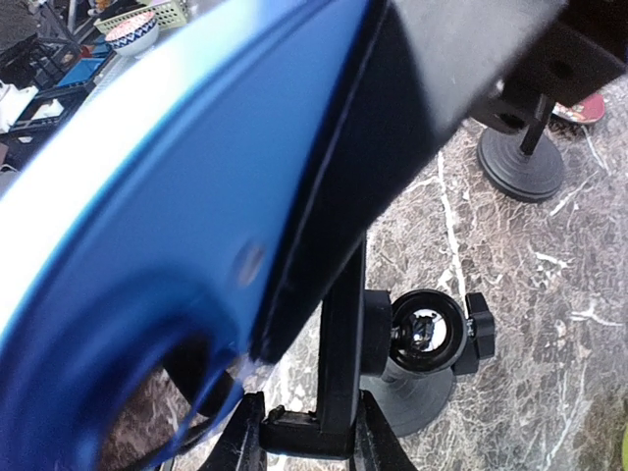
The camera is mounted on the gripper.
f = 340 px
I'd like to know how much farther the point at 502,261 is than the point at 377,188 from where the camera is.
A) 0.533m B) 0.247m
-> B
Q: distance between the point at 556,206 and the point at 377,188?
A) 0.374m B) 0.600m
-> A
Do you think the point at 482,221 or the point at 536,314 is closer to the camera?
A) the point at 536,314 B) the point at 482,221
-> A
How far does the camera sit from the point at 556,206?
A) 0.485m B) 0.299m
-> B
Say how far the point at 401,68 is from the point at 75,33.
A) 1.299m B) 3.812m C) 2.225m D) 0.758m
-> B
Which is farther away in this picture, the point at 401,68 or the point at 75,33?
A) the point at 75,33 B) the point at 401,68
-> A
